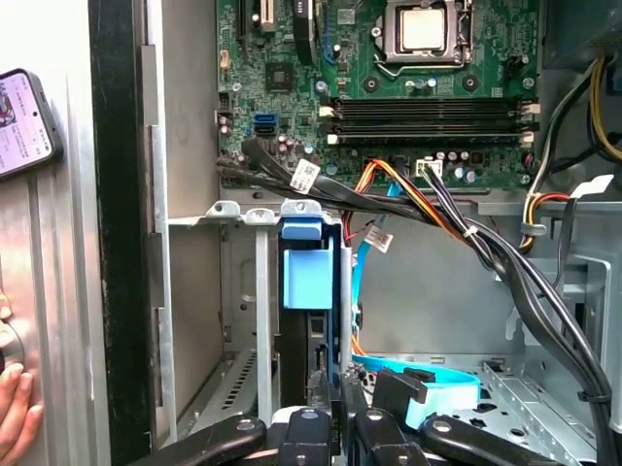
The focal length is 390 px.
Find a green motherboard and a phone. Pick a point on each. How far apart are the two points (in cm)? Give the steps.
Green motherboard: at (264, 78), depth ≈ 29.9 cm
Phone: at (31, 143), depth ≈ 31.8 cm
Difference across the image ≈ 20.3 cm
Depth difference = 31.8 − 29.9 = 1.9 cm
Total distance = √(difference across the image² + depth difference²) = √(20.3² + 1.9²) = 20.4 cm
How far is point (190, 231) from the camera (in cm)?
25.2
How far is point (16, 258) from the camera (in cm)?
34.1
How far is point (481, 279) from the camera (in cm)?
32.3
